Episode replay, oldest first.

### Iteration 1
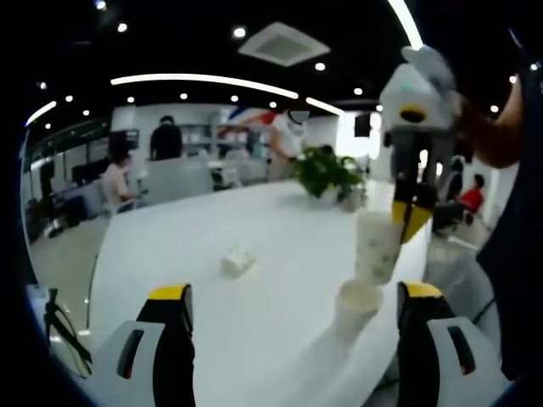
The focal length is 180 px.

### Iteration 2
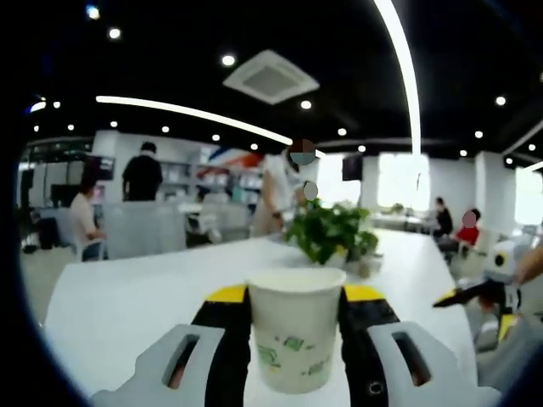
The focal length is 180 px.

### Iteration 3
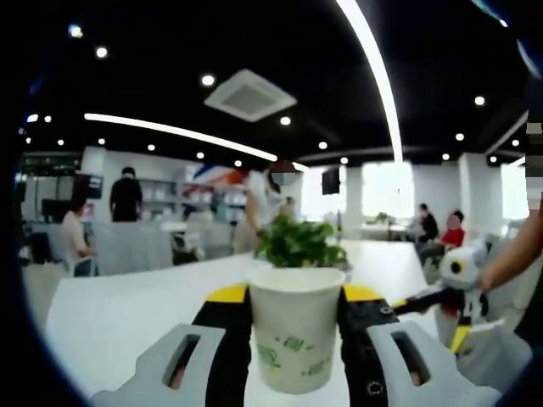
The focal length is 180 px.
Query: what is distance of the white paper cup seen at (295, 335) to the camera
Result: 3.3 in
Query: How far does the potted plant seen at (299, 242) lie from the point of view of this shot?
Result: 26.7 in
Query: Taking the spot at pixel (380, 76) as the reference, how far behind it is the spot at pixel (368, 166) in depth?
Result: 149.9 in
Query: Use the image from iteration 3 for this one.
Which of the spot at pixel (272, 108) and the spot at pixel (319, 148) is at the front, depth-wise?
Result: The spot at pixel (272, 108)
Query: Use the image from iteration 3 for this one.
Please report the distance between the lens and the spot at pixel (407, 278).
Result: 28.5 in
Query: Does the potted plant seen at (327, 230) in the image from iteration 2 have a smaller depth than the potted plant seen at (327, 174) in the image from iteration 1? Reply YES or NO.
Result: YES
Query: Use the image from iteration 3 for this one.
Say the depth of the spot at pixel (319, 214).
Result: 233.9 in
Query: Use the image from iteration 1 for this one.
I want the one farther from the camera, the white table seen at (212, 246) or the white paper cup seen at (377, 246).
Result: The white table
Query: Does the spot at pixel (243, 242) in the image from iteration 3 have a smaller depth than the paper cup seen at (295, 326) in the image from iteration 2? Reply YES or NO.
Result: NO
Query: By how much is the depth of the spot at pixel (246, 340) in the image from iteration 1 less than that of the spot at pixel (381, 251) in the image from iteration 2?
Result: 30.0 in
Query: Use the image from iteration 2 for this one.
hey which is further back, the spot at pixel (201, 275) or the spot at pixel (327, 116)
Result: The spot at pixel (327, 116)
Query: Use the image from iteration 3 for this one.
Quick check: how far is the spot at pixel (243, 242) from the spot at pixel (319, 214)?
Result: 185.2 in
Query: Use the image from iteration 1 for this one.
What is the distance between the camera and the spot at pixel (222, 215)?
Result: 30.5 in
